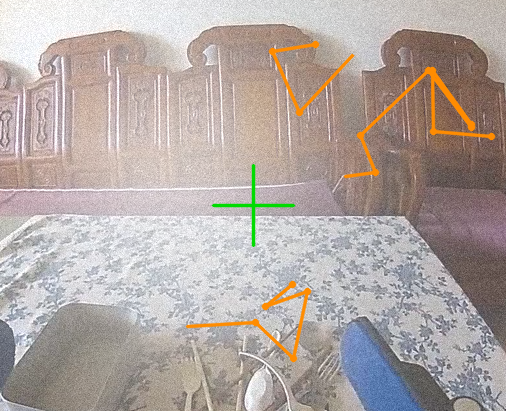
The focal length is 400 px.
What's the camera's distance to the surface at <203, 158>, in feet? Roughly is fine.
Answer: 5 feet.
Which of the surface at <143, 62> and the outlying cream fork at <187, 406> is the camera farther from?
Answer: The surface at <143, 62>.
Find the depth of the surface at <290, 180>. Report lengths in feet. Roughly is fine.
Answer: 5 feet.
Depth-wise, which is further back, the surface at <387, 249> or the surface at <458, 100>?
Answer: The surface at <458, 100>.
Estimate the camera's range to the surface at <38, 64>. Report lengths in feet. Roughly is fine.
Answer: 5 feet.
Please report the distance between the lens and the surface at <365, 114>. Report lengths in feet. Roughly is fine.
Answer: 5 feet.
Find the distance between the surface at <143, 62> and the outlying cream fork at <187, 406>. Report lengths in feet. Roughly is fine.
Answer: 5 feet.
